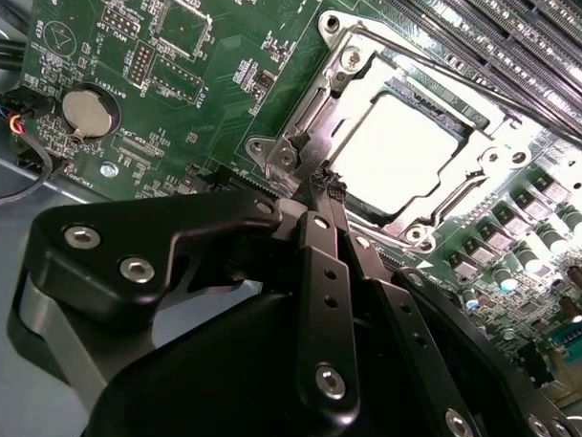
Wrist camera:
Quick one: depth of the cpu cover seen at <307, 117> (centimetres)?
14.6 centimetres
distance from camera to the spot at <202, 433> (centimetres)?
5.5 centimetres
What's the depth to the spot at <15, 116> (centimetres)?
14.1 centimetres
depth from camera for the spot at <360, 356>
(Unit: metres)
0.083 metres
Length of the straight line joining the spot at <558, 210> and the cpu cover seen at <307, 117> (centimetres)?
12.2 centimetres
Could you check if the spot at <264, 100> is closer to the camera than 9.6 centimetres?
nope
